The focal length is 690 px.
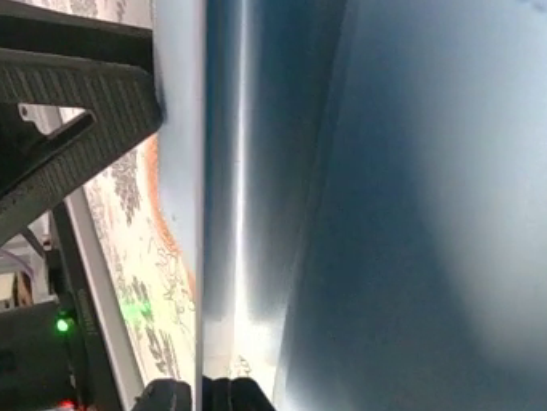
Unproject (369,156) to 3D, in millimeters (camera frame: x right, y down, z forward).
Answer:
(14, -7, 103)

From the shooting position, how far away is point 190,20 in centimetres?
14.4

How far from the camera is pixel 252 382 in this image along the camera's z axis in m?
0.09

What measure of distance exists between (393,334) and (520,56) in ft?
0.16

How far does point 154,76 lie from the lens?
167 mm

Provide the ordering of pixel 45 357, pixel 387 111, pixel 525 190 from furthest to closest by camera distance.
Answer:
1. pixel 45 357
2. pixel 387 111
3. pixel 525 190

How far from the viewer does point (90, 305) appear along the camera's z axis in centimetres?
38.7

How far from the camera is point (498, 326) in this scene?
0.09 m

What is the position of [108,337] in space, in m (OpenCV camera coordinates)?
(-0.089, 0.071, 0.365)

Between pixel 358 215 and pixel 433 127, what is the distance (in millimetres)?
25

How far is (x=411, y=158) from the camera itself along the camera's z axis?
0.09 m

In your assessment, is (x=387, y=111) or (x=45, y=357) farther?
(x=45, y=357)

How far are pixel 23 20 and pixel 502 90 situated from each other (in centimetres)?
14.5

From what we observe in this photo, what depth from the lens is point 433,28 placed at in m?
0.08

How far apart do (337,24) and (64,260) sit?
1.152 ft

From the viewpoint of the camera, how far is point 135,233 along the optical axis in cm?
27.7

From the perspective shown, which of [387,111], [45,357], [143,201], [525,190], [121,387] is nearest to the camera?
[525,190]

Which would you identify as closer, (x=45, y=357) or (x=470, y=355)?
(x=470, y=355)

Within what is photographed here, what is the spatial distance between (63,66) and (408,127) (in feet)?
0.29

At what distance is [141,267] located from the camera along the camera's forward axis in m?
0.28

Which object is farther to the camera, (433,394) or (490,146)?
(433,394)

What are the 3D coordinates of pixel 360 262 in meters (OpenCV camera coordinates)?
(0.013, 0.009, 0.111)
